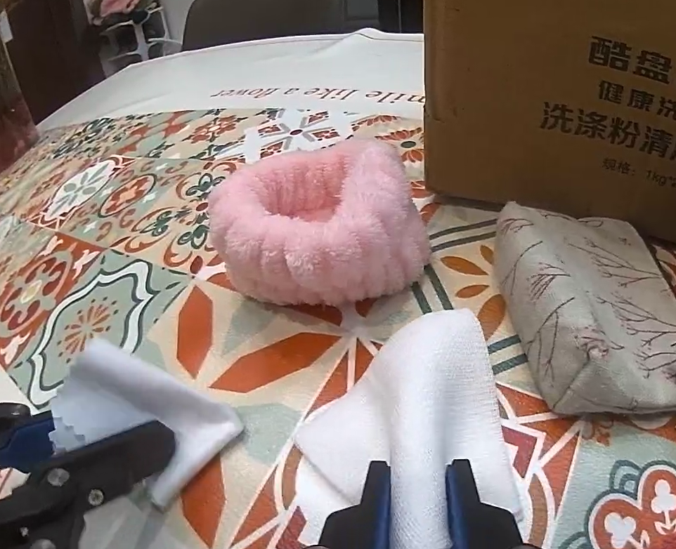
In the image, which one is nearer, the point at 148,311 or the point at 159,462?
the point at 159,462

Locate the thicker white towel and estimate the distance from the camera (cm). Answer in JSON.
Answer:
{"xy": [433, 397], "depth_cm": 11.7}

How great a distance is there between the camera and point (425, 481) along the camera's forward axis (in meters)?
0.098

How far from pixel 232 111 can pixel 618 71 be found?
1.086 feet

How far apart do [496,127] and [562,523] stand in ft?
0.518

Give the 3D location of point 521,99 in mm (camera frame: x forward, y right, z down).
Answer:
(160, 72, -77)

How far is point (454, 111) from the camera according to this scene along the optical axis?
17.7cm

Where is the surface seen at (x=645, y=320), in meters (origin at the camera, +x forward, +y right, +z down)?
(0.131, 0.113, 0.013)

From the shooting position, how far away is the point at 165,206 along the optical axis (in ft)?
0.895

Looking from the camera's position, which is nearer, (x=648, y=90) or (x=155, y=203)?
(x=648, y=90)

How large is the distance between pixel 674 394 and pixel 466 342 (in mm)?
75

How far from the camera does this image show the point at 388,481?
10.0 cm

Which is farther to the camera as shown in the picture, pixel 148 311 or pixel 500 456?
pixel 148 311

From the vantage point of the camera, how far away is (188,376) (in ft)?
0.540

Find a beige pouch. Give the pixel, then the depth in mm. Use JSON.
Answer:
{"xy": [594, 313], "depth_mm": 120}

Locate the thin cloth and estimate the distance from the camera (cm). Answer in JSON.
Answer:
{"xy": [152, 397], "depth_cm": 13.0}

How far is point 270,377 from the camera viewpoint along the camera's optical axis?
157 mm

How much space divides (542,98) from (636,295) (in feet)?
0.295

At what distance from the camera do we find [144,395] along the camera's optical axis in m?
0.128

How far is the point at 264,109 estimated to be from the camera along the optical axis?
367mm

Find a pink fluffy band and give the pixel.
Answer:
(320, 229)
